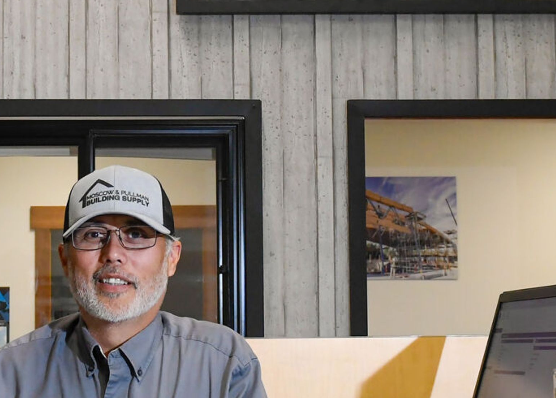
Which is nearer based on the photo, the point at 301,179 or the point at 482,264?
the point at 301,179

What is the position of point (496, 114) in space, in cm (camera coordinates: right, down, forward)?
(75, -29, 392)

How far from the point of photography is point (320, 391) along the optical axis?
248 cm

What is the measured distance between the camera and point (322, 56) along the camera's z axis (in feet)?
12.7

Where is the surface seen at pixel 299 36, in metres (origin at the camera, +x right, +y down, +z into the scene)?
(0.07, -0.56, 3.87)

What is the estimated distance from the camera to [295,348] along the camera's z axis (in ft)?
8.22

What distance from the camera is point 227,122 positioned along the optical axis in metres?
3.82

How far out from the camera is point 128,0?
12.5ft

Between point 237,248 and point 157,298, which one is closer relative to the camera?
point 157,298

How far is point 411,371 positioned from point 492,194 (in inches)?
172

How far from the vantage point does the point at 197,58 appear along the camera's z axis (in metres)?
3.82

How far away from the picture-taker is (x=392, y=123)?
6.73 m

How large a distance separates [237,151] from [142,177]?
1842 mm

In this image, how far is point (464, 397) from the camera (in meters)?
2.52

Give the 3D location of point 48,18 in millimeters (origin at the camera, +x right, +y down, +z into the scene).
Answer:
(-775, -608, 3778)

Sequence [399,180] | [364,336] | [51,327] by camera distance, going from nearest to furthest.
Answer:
1. [51,327]
2. [364,336]
3. [399,180]

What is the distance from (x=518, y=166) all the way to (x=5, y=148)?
3.75 meters

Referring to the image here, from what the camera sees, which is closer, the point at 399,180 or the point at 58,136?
the point at 58,136

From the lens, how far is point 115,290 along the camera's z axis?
1.93m

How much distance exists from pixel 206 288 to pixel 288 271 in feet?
0.95

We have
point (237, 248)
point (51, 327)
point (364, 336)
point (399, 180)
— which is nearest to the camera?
point (51, 327)

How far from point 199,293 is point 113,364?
2.00m

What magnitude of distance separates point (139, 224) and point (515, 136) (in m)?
5.11
